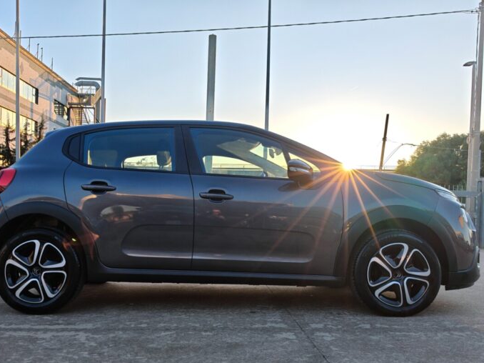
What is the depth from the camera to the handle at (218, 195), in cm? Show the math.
Edge pixels: (199, 195), (233, 195)
Actual span across the line of sight ≈ 23.2 cm
Span in pixels = 233 − 199 = 34 px
Focal length ≈ 430 px
Depth = focal length × actual span / span in pixels = 430 × 23.2 / 34 = 293.4 cm
